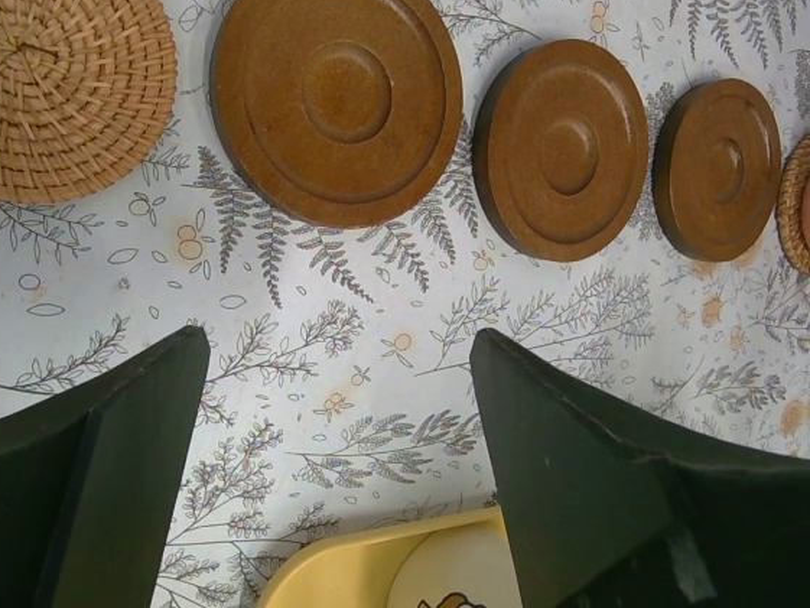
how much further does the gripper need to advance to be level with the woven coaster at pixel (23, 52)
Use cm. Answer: 8.7
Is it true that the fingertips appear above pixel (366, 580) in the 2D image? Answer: yes
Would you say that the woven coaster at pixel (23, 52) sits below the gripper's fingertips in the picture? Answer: no
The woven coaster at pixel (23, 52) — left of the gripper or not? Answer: yes
